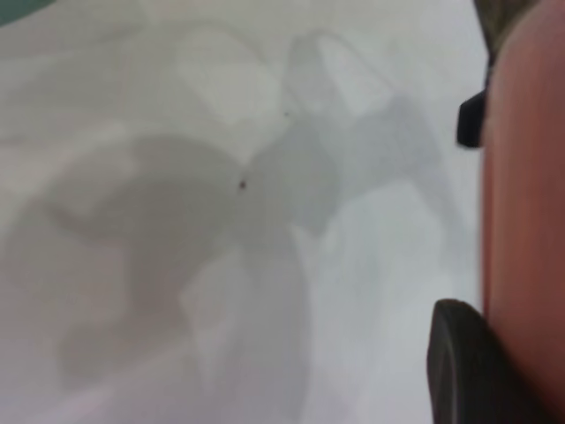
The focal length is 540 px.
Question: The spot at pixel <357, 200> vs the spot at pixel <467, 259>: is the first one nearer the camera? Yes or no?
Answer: Yes

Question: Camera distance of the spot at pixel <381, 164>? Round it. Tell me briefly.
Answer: About 44 centimeters.

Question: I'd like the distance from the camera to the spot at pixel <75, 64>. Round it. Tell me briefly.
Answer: It's about 26 centimeters away.

